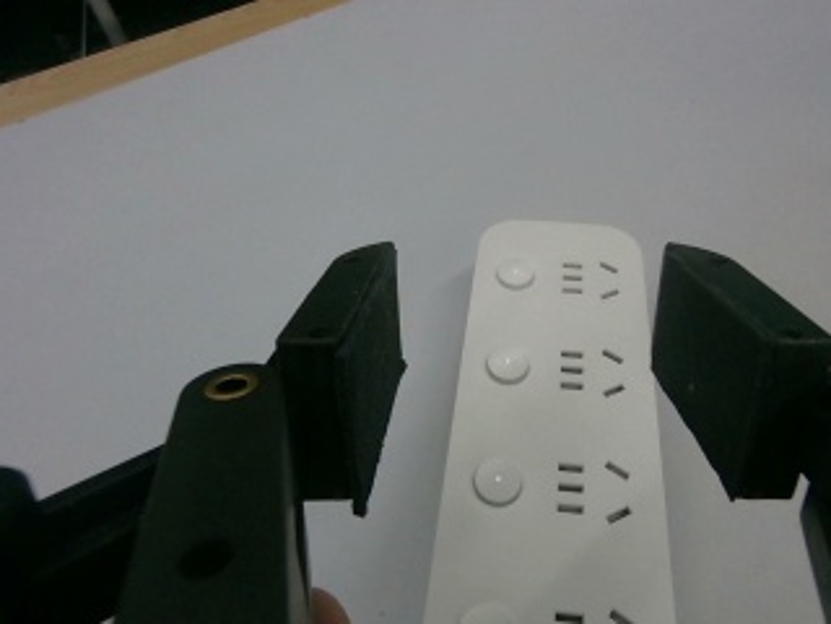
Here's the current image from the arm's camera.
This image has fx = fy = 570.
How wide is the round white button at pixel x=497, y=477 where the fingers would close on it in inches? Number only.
0.6
